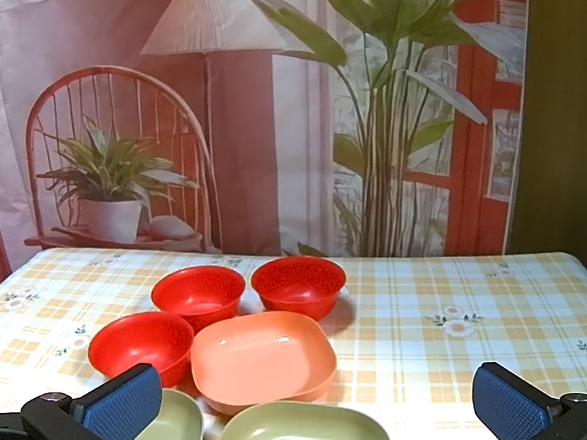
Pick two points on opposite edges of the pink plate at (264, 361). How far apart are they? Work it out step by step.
Actual size ≈ 15.2 cm
Edge pixels: (192, 370), (332, 348)
Size in the image = √((332 - 192)² + (370 - 348)²) = 142 px
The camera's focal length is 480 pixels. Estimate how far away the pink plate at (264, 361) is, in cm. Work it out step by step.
Distance = focal length × actual size / size in the image = 480 × 15.2 / 142 = 51.4 cm
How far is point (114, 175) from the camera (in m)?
0.838
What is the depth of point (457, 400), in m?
0.465
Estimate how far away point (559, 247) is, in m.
0.820
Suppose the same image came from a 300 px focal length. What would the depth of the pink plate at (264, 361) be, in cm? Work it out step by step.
Distance = focal length × actual size / size in the image = 300 × 15.2 / 142 = 32.1 cm
